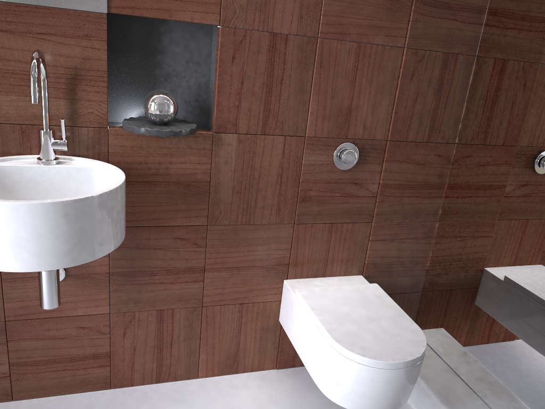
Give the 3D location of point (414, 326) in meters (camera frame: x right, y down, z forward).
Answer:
(0.46, 0.39, 1.51)

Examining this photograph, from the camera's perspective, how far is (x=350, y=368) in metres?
1.35

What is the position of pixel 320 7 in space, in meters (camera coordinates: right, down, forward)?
(0.15, -0.61, 1.47)

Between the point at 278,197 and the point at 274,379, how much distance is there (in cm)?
74

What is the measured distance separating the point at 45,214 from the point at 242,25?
0.79 metres

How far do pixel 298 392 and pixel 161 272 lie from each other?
27.7 inches

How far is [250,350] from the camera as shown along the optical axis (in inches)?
72.3

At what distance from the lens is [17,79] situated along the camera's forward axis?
1.29 m

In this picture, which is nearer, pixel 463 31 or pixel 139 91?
pixel 139 91

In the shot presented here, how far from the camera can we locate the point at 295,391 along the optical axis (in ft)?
5.91

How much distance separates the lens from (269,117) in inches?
60.6

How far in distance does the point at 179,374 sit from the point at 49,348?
470 millimetres

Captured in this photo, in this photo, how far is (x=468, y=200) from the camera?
67.9 inches

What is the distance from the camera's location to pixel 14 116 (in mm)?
1316

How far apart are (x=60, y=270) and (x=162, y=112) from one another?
603mm

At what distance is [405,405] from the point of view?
179 centimetres

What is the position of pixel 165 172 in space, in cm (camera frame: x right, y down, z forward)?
(-34, -10, 150)

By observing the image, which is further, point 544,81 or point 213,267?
point 213,267

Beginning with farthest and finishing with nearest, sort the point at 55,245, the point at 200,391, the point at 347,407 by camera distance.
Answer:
the point at 200,391
the point at 347,407
the point at 55,245

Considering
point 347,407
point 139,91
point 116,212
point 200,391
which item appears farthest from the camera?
point 200,391

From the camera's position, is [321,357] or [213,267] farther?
[213,267]

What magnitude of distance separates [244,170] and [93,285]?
623 millimetres

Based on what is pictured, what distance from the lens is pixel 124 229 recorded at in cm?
127
